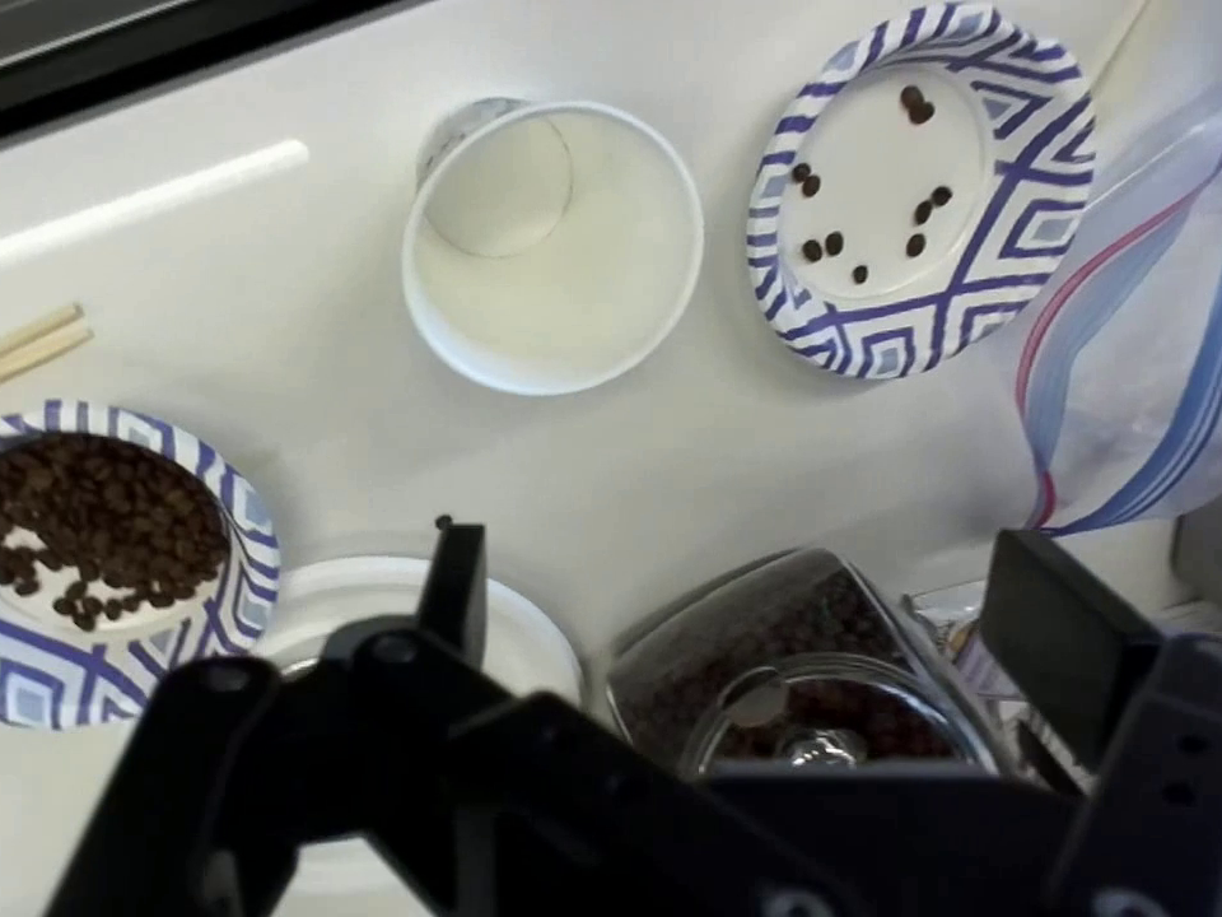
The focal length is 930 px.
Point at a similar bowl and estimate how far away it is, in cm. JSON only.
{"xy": [1021, 241], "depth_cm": 40.6}
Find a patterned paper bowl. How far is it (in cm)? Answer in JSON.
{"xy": [12, 664], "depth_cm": 38.7}
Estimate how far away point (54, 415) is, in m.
0.33
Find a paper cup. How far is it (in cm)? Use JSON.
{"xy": [565, 294], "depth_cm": 39.8}
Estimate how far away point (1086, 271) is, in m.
0.40
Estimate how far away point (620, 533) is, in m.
0.47
